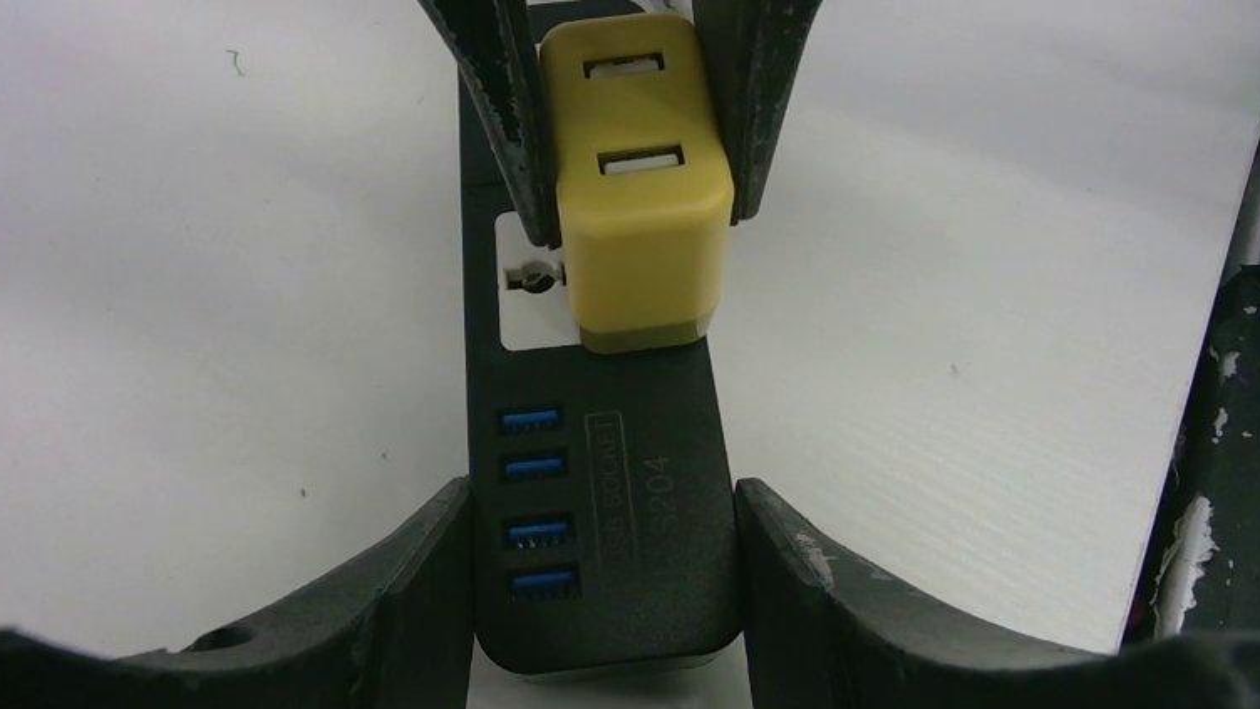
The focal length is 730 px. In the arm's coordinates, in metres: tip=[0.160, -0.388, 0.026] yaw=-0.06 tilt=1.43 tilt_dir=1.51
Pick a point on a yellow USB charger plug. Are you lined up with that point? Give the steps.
Yellow USB charger plug: pixel (644, 168)
Where the gripper would land, going straight down: (613, 495)
Offset right in the picture: about 0.009 m
Offset up in the picture: about 0.023 m
Picture right, in the arm's axes = (cos(yaw), sin(yaw)) = (cos(-0.06), sin(-0.06)) = (0.998, -0.060)
Picture up, in the arm's axes = (-sin(yaw), cos(yaw)) = (0.060, 0.998)
Move = offset right * picture right + offset up * picture up = 0.009 * (0.998, -0.060) + 0.023 * (0.060, 0.998) = (0.010, 0.022) m
Goal = tip + move = (0.160, -0.388) + (0.010, 0.022) = (0.170, -0.366) m
Length of the move = sqrt(0.010^2 + 0.022^2) = 0.024 m
Lined up (within 0.02 m)? 0.024 >= 0.02, so no
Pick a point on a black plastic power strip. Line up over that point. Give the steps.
Black plastic power strip: pixel (599, 468)
Where the gripper would land, going straight down: (613, 495)
Offset right in the picture: about -0.002 m
Offset up in the picture: about -0.002 m
Picture right, in the arm's axes = (cos(yaw), sin(yaw)) = (cos(-0.06), sin(-0.06)) = (0.998, -0.060)
Picture up, in the arm's axes = (-sin(yaw), cos(yaw)) = (0.060, 0.998)
Move = offset right * picture right + offset up * picture up = -0.002 * (0.998, -0.060) + (-0.002) * (0.060, 0.998) = (-0.002, -0.002) m
Goal = tip + move = (0.160, -0.388) + (-0.002, -0.002) = (0.158, -0.390) m
Length of the move = sqrt((-0.002)^2 + (-0.002)^2) = 0.003 m
Lined up before the move (within 0.02 m)? 0.003 < 0.02, so yes
